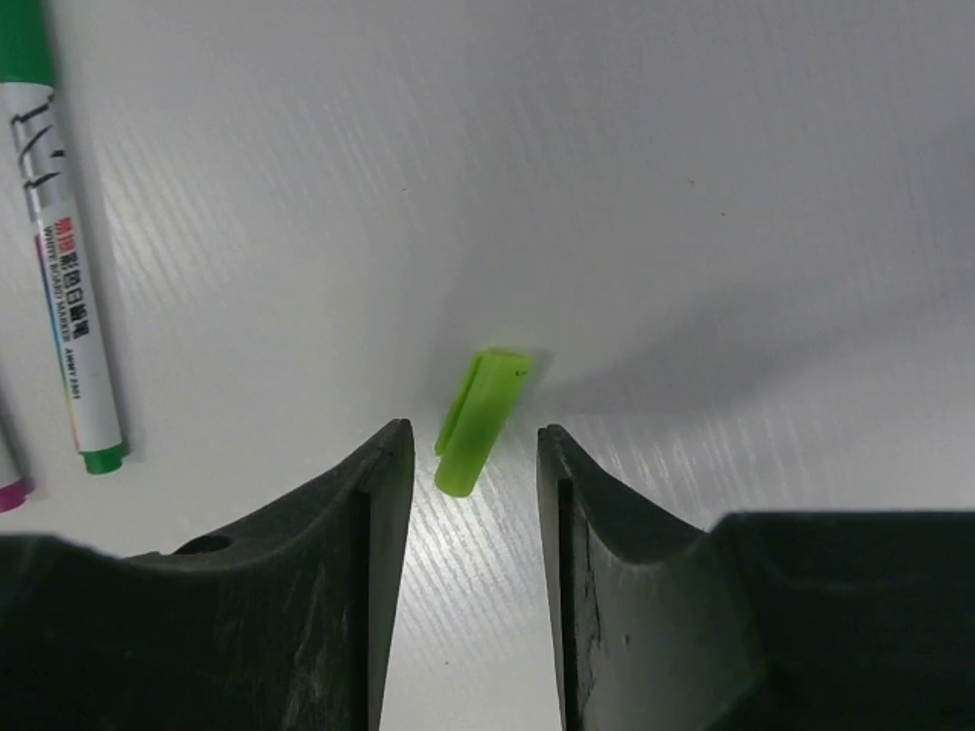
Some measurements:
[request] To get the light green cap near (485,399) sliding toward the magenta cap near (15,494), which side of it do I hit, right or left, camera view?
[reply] right
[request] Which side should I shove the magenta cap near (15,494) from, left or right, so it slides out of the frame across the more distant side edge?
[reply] left
